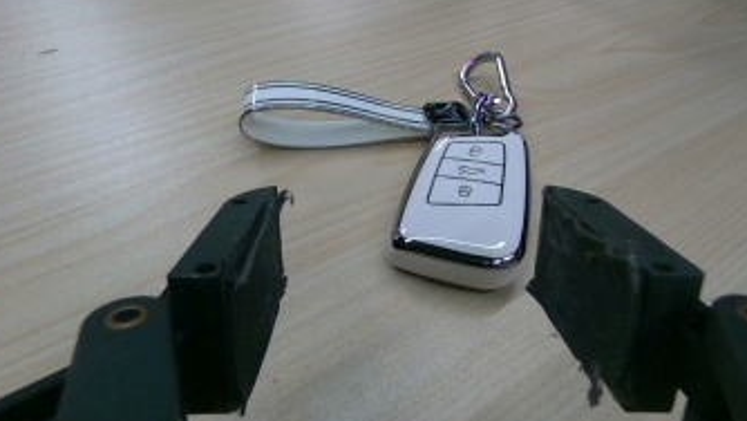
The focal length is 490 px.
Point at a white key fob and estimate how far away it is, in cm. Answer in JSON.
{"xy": [459, 234], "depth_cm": 14.3}
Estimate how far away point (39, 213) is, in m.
0.161
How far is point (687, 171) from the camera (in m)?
0.193
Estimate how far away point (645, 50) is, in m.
0.268
